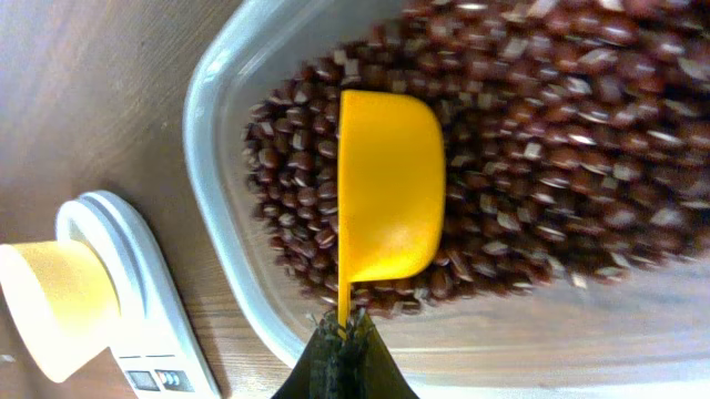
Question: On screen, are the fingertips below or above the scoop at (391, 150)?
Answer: below

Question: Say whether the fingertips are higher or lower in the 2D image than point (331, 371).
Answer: higher

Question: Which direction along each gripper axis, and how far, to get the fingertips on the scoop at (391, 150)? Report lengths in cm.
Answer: right by 1.1 cm; up by 4.2 cm; forward by 2.4 cm

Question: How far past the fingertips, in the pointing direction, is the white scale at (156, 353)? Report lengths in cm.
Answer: around 15.9 cm

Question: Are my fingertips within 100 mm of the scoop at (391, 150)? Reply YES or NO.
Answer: YES

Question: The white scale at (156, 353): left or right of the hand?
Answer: left

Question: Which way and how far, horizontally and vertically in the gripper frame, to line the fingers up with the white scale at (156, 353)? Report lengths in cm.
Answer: left by 17.4 cm; down by 18.6 cm

